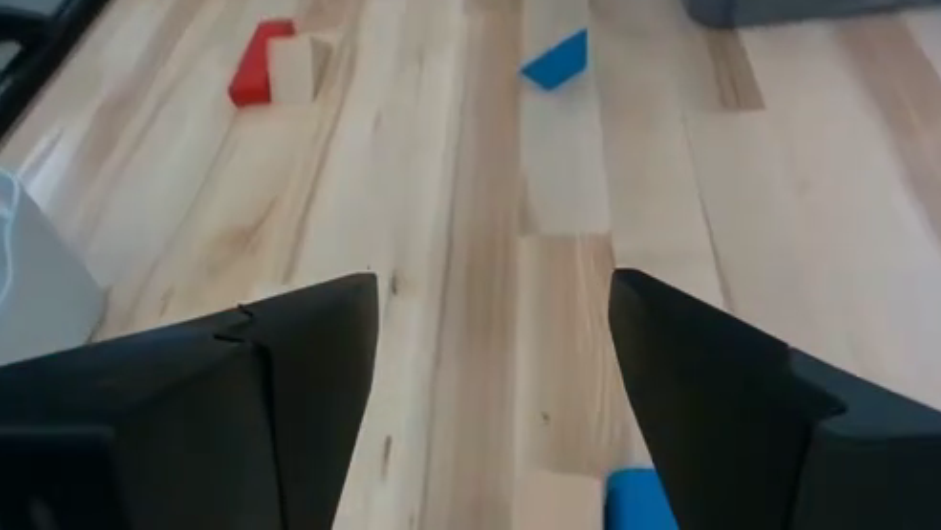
### A card covers exactly one half of the image, right or left. Which half must it be if the tan block at (299,52) is hidden?
Left

### With columns numbered from the left edge, is the column shift that would bring the tan block at (299,52) to the centre negative or positive?
Positive

